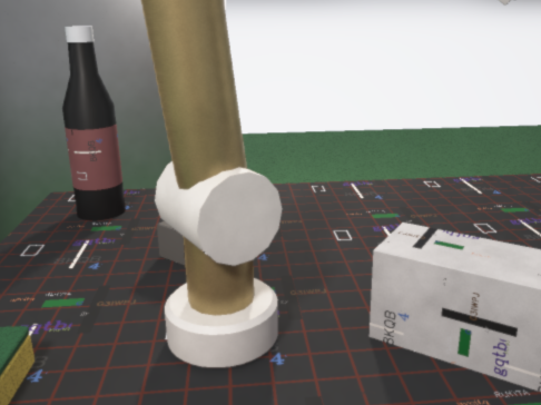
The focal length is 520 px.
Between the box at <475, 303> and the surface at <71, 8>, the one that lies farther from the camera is the surface at <71, 8>.
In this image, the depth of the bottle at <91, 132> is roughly 62.1 cm.
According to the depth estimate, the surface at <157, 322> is 44.0 cm from the camera.
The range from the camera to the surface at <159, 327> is 43.2 cm.
